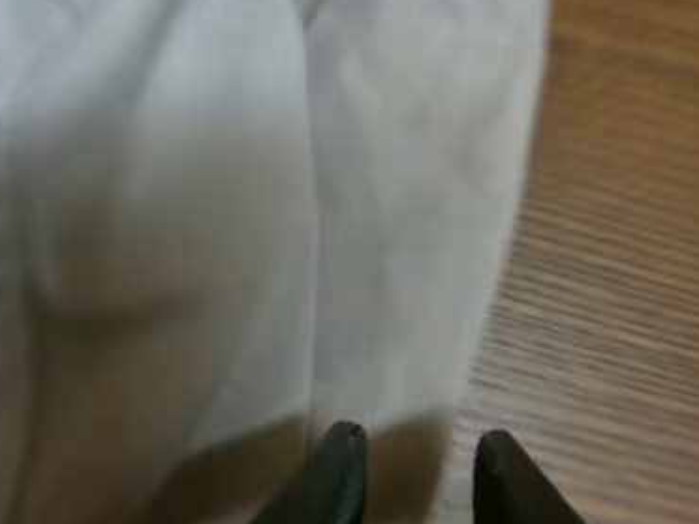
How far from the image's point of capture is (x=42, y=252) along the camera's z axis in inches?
5.50

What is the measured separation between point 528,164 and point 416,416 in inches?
2.80

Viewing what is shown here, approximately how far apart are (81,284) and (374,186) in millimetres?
68

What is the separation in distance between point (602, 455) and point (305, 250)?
0.087 m

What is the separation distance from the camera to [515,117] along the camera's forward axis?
15.9 cm

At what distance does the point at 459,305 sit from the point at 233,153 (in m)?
0.065

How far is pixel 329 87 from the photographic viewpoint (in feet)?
0.505

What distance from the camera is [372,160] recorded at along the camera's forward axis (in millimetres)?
151

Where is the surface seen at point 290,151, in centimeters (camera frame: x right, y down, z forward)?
(-1.4, -2.7, 15.0)

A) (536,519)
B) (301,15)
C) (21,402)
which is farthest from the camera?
(301,15)

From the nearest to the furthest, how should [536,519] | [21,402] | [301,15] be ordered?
1. [536,519]
2. [21,402]
3. [301,15]

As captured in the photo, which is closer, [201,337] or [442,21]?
[201,337]

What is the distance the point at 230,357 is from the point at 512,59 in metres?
0.107

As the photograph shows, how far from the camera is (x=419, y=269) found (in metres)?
0.147

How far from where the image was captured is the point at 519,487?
71mm

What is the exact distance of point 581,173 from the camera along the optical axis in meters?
0.159

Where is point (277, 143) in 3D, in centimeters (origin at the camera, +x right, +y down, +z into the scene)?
(-1.7, -2.9, 15.0)

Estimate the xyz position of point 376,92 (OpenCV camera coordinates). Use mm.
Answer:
(7, -43, 155)

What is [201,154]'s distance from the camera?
0.483 feet

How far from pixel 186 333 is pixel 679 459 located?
0.122 metres

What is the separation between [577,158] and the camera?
0.159 metres

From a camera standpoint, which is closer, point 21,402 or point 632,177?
point 21,402
